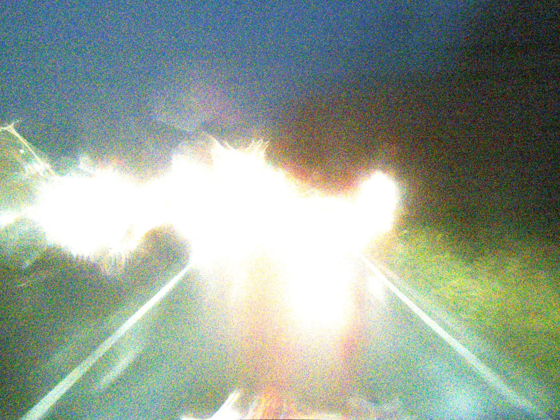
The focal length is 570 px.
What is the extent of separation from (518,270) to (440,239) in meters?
6.84

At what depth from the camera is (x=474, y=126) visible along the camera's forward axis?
2460cm

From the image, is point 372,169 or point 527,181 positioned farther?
point 372,169

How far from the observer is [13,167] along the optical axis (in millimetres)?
35821

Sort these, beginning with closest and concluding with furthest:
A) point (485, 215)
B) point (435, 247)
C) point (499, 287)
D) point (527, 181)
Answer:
point (499, 287)
point (435, 247)
point (527, 181)
point (485, 215)

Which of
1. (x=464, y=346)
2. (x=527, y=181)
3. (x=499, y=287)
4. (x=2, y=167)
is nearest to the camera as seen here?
(x=464, y=346)

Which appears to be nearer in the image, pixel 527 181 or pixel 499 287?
pixel 499 287

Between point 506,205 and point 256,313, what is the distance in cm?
1157

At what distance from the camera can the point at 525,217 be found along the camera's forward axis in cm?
1669

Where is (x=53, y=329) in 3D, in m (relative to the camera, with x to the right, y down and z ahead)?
(-2.93, 1.47, 7.31)

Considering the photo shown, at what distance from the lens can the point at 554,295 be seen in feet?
27.2

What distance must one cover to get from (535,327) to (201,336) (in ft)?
13.7

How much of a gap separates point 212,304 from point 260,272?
7.39 meters

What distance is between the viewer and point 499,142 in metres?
23.7

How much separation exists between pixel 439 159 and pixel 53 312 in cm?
2620

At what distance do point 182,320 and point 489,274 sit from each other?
6439mm

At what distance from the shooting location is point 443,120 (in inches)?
1316

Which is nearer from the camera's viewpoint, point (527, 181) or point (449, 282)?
point (449, 282)

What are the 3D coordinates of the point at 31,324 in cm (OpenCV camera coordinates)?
(-340, 150, 773)

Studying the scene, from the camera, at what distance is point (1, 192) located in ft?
116

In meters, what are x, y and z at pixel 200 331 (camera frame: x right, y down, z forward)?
(-1.00, 1.44, 7.07)

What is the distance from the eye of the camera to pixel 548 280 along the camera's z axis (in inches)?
352

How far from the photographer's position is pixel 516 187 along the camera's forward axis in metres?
20.6
